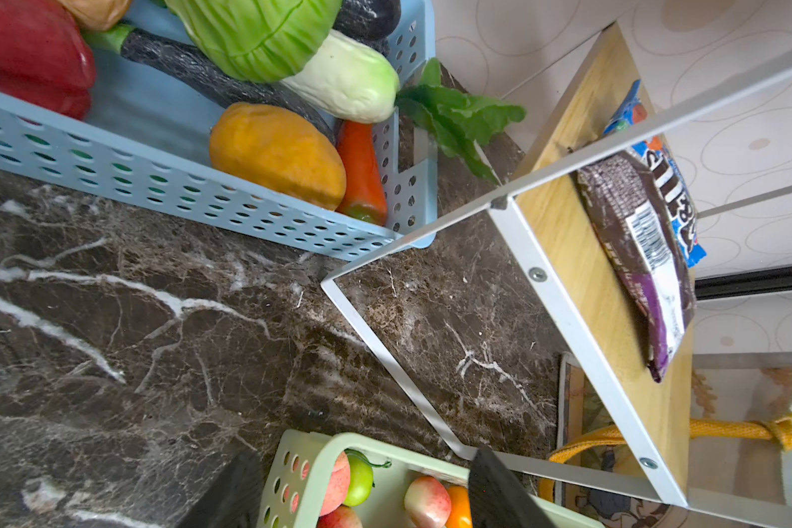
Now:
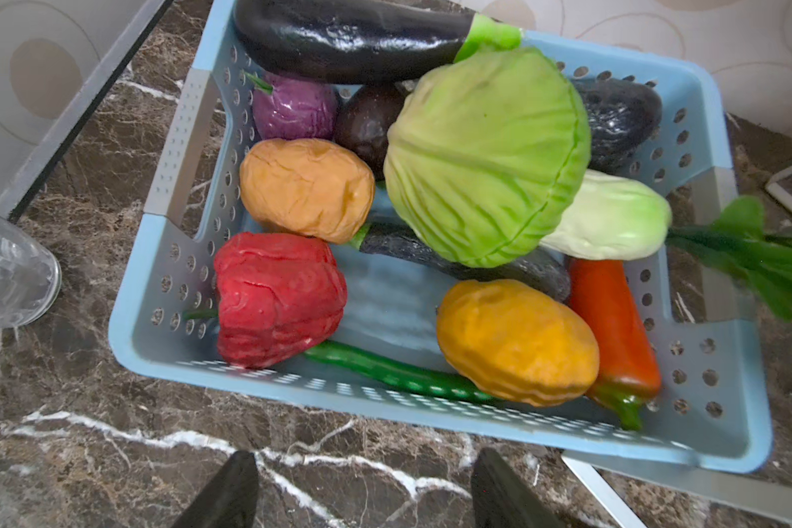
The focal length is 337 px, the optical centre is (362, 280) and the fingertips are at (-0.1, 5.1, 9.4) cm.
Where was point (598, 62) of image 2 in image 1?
out of view
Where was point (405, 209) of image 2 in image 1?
out of view
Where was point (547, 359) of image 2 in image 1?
[303, 163]
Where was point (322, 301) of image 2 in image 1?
[55, 57]
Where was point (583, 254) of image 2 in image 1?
[343, 109]
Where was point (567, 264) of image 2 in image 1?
[336, 131]
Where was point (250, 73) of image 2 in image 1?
out of view
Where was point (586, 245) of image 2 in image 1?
[344, 98]
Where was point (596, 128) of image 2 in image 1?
[355, 1]
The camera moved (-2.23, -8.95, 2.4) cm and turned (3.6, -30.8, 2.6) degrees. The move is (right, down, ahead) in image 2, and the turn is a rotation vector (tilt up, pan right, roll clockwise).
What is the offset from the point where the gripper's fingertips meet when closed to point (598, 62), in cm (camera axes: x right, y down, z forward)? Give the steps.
Same point in image 1: out of view, so can't triangulate
Depth ~ 20.0 cm
Right of the camera ~ 14.1 cm
Down from the camera ~ -12.1 cm
Offset = (right, down, depth) - fingertips = (14.1, -12.1, 20.0) - (-0.1, 5.1, 9.4) = (14.2, -17.2, 10.6) cm
Would the fingertips close on that exact spot? no
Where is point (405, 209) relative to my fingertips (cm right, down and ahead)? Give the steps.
Same point in image 1: out of view, so can't triangulate
Depth ~ 17.7 cm
Right of the camera ~ 2.3 cm
Down from the camera ~ -3.5 cm
Offset = (right, down, depth) - fingertips = (2.3, -3.5, 17.7) - (-0.1, 5.1, 9.4) = (2.4, -8.6, 8.3) cm
Would the fingertips close on that exact spot? no
